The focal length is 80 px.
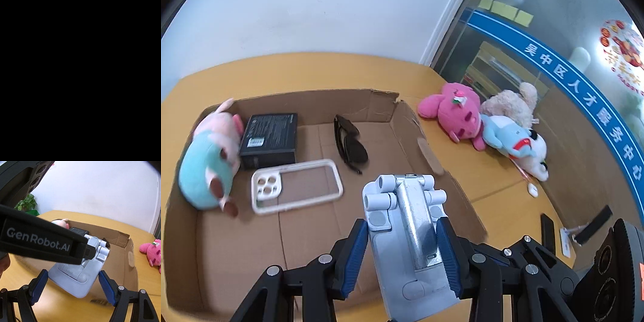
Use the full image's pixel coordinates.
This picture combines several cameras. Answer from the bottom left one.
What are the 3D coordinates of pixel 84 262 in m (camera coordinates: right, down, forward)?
(0.006, 0.031, 0.119)

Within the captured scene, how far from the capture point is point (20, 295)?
0.051 m

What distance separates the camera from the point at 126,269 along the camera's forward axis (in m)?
0.281

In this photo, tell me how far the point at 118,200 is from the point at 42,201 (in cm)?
105.1

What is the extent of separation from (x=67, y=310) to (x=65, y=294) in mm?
52

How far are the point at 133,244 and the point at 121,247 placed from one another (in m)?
0.142

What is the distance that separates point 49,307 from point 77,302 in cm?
8.6

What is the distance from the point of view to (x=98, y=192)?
2.608 feet

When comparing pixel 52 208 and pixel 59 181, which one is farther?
pixel 52 208

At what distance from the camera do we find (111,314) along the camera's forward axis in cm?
15.9

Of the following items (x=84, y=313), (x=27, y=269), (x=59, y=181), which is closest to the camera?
(x=84, y=313)

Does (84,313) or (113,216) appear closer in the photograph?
(84,313)

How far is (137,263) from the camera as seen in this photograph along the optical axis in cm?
33.7

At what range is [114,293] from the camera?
2.67 inches

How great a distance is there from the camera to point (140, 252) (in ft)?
1.359

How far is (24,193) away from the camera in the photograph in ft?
0.197

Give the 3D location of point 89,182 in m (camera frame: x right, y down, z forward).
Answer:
(0.117, -0.663, 0.760)
